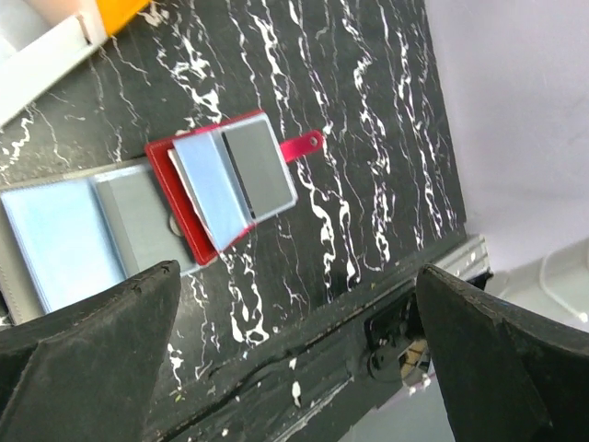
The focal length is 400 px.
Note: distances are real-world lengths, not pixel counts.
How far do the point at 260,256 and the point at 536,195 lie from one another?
524mm

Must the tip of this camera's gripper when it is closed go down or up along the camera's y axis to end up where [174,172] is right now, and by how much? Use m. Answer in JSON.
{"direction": "up", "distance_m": 0.057}

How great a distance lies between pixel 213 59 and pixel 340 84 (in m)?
0.19

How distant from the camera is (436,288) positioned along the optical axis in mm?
128

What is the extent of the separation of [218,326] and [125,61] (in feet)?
0.79

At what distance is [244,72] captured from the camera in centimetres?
41.2

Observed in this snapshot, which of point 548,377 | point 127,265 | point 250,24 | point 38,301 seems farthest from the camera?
point 250,24

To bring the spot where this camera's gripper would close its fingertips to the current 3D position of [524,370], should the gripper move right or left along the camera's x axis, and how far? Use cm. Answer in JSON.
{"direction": "right", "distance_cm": 4.5}

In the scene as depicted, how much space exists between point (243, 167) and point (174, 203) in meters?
0.09

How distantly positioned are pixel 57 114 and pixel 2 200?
83 mm

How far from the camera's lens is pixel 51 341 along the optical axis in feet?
0.25

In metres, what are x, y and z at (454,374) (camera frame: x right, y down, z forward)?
(0.046, 0.044, 0.112)

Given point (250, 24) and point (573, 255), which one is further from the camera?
point (250, 24)

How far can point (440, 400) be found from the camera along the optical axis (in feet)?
2.02

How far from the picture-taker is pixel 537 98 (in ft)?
2.06

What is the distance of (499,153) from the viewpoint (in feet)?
2.25

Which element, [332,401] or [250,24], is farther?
[332,401]

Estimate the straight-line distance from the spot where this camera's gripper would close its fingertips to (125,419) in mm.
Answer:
72

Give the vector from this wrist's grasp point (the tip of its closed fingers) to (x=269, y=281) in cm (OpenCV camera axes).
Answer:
(-2.7, 4.3, 26.1)

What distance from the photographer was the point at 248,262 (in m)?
0.39

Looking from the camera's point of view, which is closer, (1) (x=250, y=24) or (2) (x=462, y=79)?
(1) (x=250, y=24)

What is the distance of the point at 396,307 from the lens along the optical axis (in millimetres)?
544

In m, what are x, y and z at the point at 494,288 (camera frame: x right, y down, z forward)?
(0.223, 0.076, 0.436)

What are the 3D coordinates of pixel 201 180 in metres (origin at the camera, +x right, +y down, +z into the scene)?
(-0.076, -0.033, 0.327)

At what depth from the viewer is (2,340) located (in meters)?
0.08

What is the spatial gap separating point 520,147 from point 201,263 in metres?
0.59

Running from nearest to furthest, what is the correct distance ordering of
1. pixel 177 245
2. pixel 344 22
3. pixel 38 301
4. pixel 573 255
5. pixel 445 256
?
pixel 38 301
pixel 177 245
pixel 573 255
pixel 344 22
pixel 445 256
